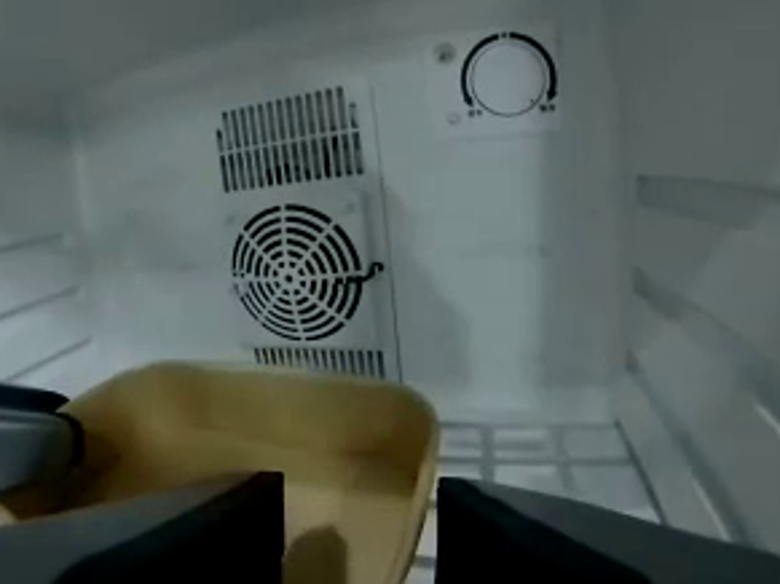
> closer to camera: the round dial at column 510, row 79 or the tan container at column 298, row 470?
tan container
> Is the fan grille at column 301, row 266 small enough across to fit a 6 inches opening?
yes
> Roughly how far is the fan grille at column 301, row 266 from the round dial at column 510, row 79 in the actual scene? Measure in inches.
5.7
